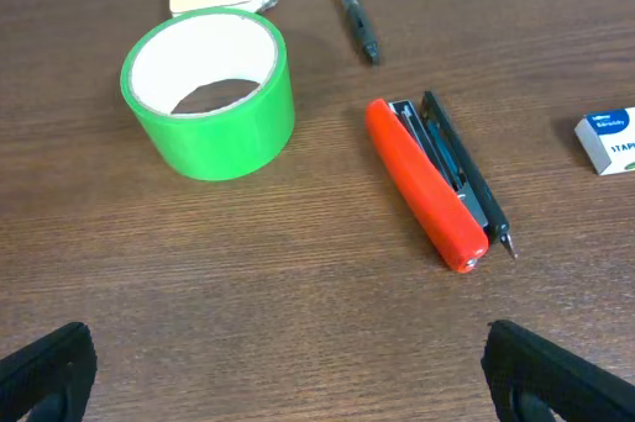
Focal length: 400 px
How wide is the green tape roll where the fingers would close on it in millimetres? approx. 80 mm
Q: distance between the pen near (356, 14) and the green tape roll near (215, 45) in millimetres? approx. 107 mm
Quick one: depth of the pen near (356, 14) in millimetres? approx. 284 mm
